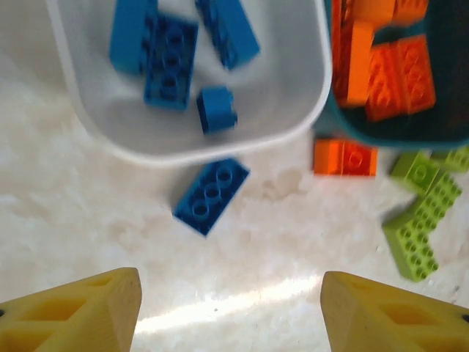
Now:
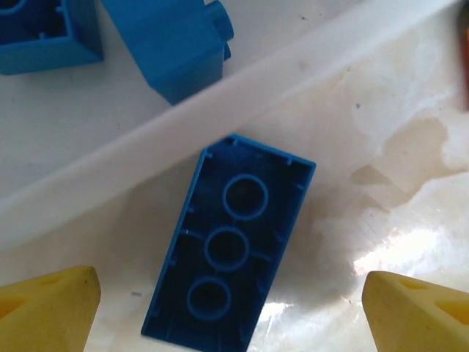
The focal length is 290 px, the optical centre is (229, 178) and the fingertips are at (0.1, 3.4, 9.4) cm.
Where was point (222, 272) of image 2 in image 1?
[208, 203]
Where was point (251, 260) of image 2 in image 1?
[218, 202]
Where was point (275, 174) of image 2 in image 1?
[236, 171]
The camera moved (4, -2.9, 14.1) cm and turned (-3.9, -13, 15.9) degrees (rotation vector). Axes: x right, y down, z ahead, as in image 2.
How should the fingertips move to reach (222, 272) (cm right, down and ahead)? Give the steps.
Same point in image 1: (208, 203)
Lens distortion: small
Corrected for the turn = (208, 203) rotated by (3.9, 13, -15.9) degrees = (278, 179)
Parallax in y = 179 - 272 = -93 px
Pixels from centre = 179 - 178 = 1 px
Depth = (focal length × move down - pixels from centre × move ahead) / parallax = (290 × (-2.9) - 1 × 14.1) / (-93) = (-841 - 14.1) / (-93) = -855.1 / (-93) = 9.2 cm
Right of the camera = (x - centre x) × depth / focal length = (222 - 229) × 9.2 / 290 = -0.2 cm
Down from the camera = (y - centre y) × depth / focal length = (272 - 178) × 9.2 / 290 = 3.0 cm
From the fingertips = (right, down, depth) - fingertips = (-0.2, 3.0, 9.2) - (0.1, 3.4, 9.4) = (-0.3, -0.4, -0.2) cm
Between the fingers? yes
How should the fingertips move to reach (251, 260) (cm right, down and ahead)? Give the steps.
Same point in image 1: (218, 202)
Lens distortion: small
Corrected for the turn = (218, 202) rotated by (3.9, 13, -15.9) degrees = (288, 176)
Parallax in y = 176 - 260 = -84 px
Pixels from centre = 176 - 178 = -2 px
Depth = (focal length × move down - pixels from centre × move ahead) / parallax = (290 × (-2.9) - (-2) × 14.1) / (-84) = (-841 - (-28.2)) / (-84) = -812.8 / (-84) = 9.7 cm
Right of the camera = (x - centre x) × depth / focal length = (251 - 229) × 9.7 / 290 = 0.7 cm
Down from the camera = (y - centre y) × depth / focal length = (260 - 178) × 9.7 / 290 = 2.7 cm
From the fingertips = (right, down, depth) - fingertips = (0.7, 2.7, 9.7) - (0.1, 3.4, 9.4) = (0.6, -0.7, 0.3) cm
Between the fingers? maybe
